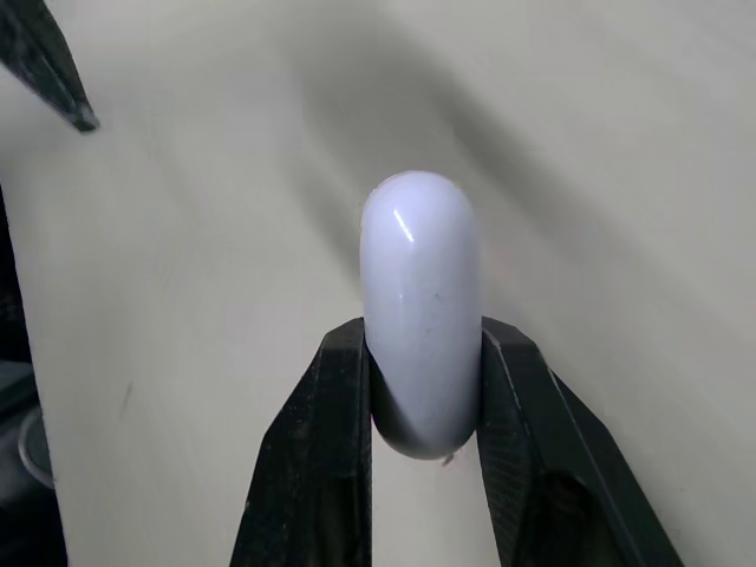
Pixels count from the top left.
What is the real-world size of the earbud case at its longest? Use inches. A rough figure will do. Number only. 2
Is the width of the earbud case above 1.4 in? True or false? false
